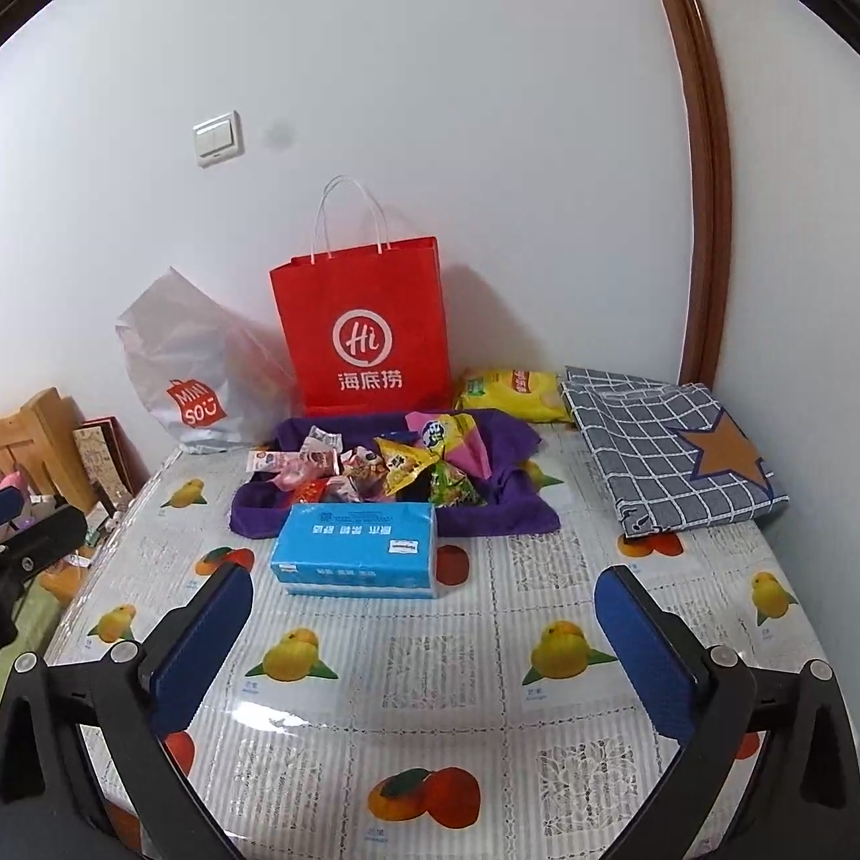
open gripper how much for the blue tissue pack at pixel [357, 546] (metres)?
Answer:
About 0.094 metres.
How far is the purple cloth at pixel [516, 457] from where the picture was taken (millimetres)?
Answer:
About 504 millimetres.
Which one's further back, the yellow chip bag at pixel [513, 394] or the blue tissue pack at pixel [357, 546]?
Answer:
The yellow chip bag.
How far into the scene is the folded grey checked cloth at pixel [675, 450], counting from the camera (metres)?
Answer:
About 0.485 metres.
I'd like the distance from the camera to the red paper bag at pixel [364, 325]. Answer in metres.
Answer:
About 0.525 metres.
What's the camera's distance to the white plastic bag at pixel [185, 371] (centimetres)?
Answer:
About 50.8 centimetres.
